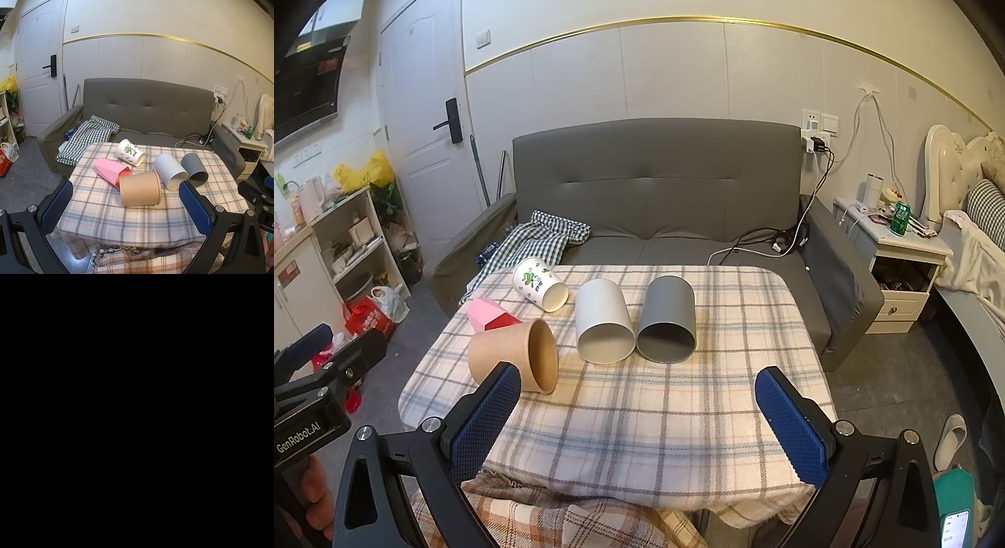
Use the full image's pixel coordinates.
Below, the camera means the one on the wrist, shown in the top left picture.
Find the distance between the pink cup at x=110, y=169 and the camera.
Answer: 12.6 in
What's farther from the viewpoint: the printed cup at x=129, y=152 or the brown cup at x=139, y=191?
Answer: the printed cup
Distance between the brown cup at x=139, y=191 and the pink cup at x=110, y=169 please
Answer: 3.9 in
